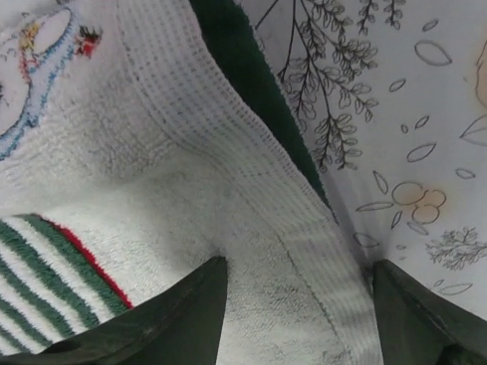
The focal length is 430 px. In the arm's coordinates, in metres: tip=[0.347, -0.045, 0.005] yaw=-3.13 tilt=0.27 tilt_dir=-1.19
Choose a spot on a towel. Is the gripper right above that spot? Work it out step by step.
Towel: pixel (85, 166)
Going straight down, the gripper lands at: (299, 264)
Offset right in the picture ≈ -0.047 m
Offset up in the picture ≈ 0.052 m
Picture right, in the arm's axes = (cos(yaw), sin(yaw)) = (cos(-3.13), sin(-3.13)) = (-1.000, -0.012)
Picture up, in the arm's axes = (-sin(yaw), cos(yaw)) = (0.012, -1.000)
Move = offset right × picture right + offset up × picture up = -0.047 × (-1.000, -0.012) + 0.052 × (0.012, -1.000) = (0.048, -0.051) m
New position = tip + move = (0.347, -0.045) + (0.048, -0.051) = (0.395, -0.096) m
Distance to move = √(0.048² + (-0.051)²) = 0.070 m
Lined up (within 0.02 m)? 0.070 ≥ 0.02, so no
